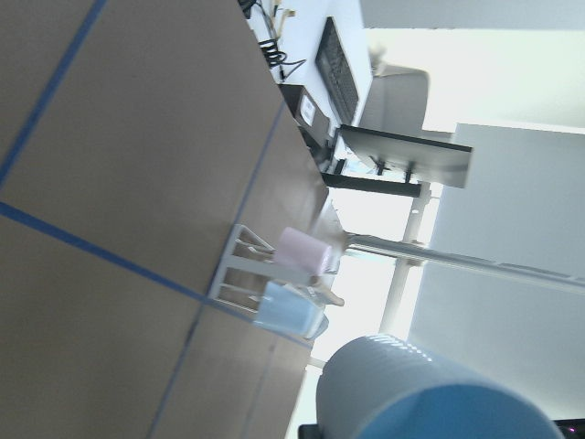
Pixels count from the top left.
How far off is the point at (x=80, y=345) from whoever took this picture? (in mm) Maybe 446 millimetres.
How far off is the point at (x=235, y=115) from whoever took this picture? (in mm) Maybe 629 millimetres.
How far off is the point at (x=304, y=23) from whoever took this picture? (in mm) Maybe 993 millimetres.
